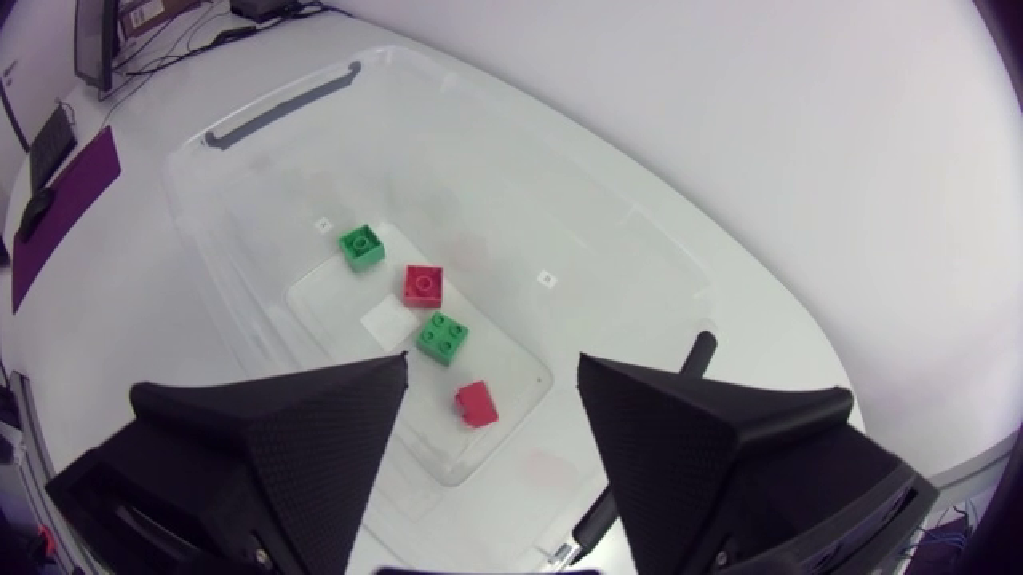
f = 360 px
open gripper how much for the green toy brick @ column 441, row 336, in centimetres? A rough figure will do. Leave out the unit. 3
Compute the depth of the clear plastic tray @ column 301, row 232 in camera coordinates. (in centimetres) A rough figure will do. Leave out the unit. 33
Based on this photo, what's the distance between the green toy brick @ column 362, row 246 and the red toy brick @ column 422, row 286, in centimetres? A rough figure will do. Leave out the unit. 7
